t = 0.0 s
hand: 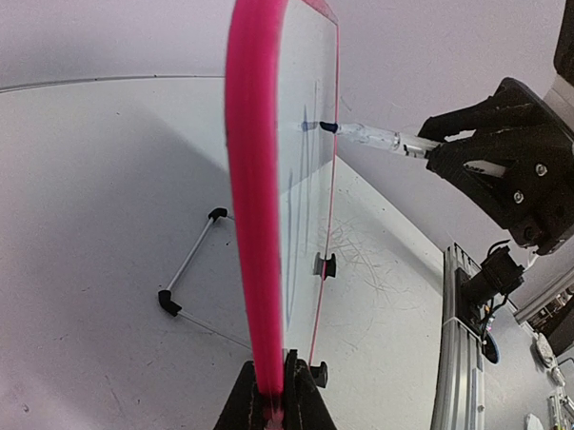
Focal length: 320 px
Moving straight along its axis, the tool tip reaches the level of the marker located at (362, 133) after 69 millimeters.
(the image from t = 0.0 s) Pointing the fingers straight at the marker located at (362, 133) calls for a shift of 35 millimeters right and 58 millimeters up.
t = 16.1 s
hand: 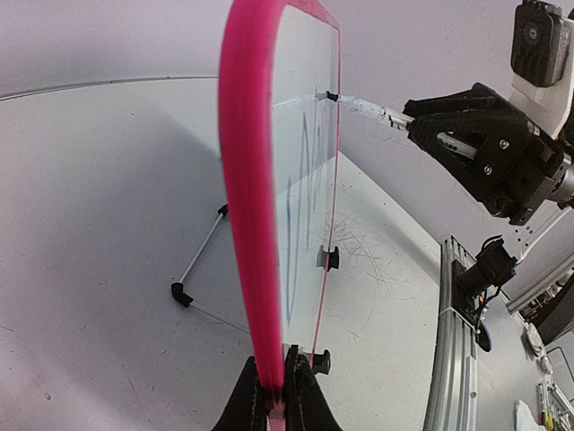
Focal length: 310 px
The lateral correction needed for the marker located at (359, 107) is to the right.
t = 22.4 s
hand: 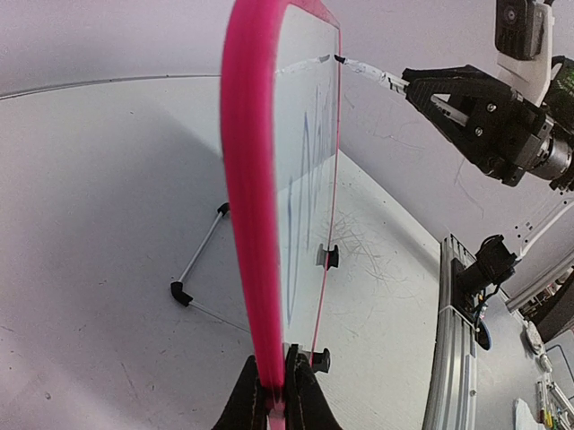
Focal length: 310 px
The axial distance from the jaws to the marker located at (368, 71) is 138 millimeters.
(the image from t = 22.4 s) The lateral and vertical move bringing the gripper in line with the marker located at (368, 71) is 57 millimeters right and 91 millimeters up.
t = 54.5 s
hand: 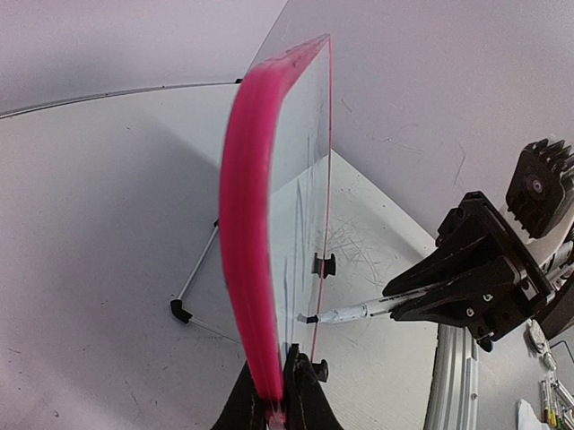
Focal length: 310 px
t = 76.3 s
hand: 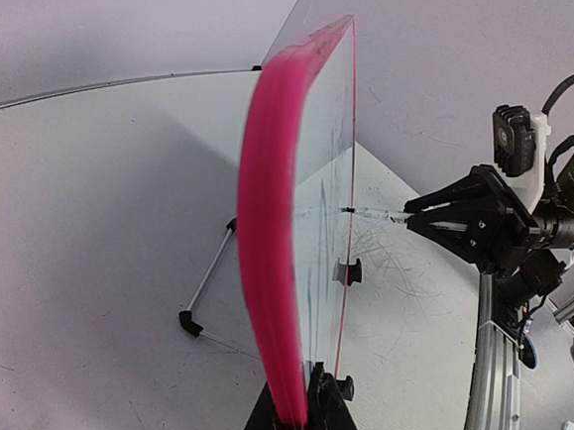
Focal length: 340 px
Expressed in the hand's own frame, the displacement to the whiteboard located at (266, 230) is 5 millimeters left, 66 millimeters up and 24 millimeters back.
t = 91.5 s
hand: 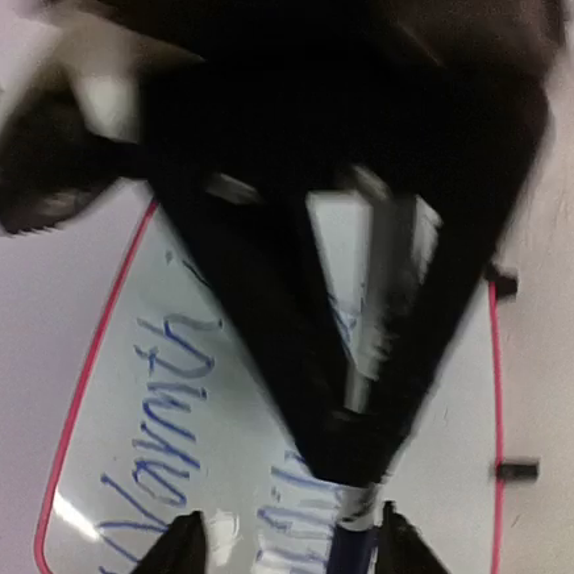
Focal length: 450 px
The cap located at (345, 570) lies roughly 21 millimeters from the fingertips.
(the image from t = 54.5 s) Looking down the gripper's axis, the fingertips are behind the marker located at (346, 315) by 56 millimeters.
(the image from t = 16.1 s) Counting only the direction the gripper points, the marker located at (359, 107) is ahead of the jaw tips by 103 millimeters.
